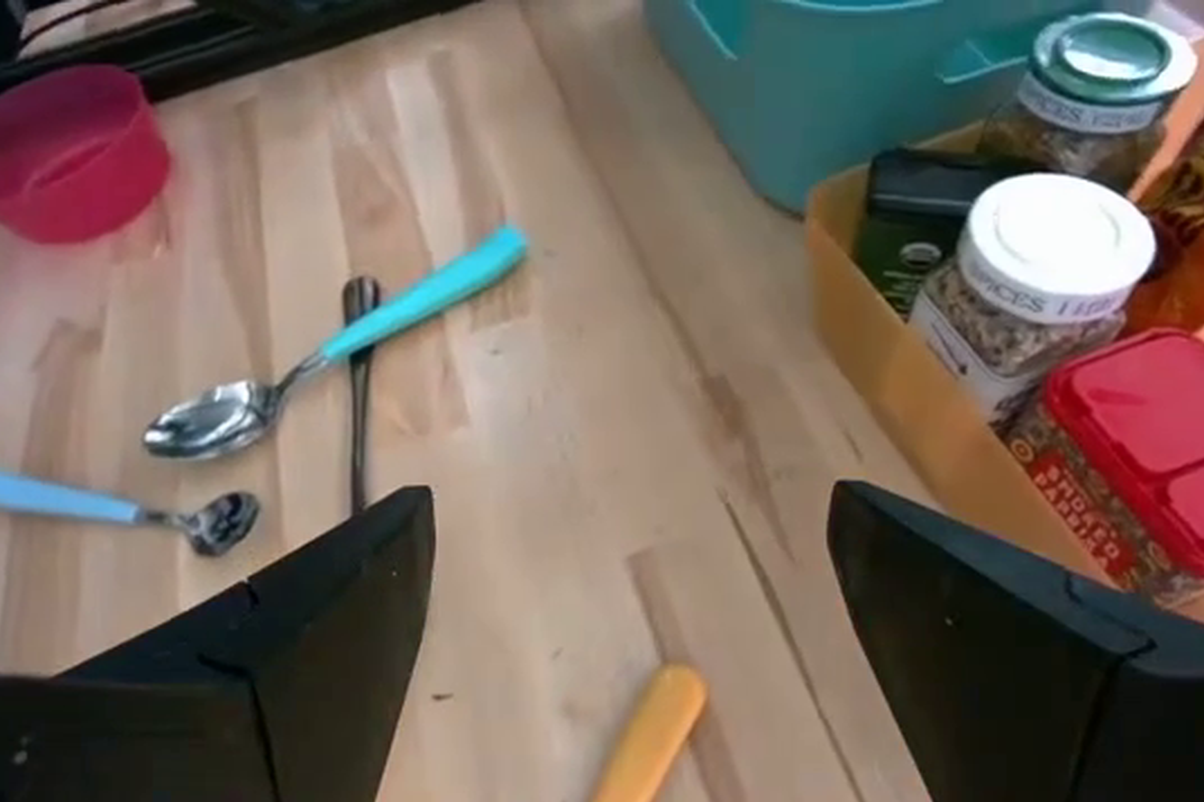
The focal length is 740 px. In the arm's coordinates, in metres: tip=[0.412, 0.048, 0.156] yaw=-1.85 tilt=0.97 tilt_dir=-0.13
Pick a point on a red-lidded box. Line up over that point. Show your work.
Red-lidded box: at (1166, 439)
Where the gripper would land: (715, 725)
Gap right in the image ≈ 0.125 m
Gap up in the image ≈ 0.049 m
Image right, in the arm's axes = (cos(yaw), sin(yaw)) = (cos(-1.85), sin(-1.85)) = (-0.276, -0.961)
Image up, in the arm's axes = (-sin(yaw), cos(yaw)) = (0.961, -0.276)
Move = gap right · image right + gap up · image up = 0.125 · (-0.276, -0.961) + 0.049 · (0.961, -0.276) = (0.013, -0.134) m
Goal = tip + move = (0.412, 0.048) + (0.013, -0.134) = (0.425, -0.086) m
Length of the move = √(0.013² + (-0.134)²) = 0.135 m
Lined up already (within 0.02 m)? 0.135 ≥ 0.02, so no
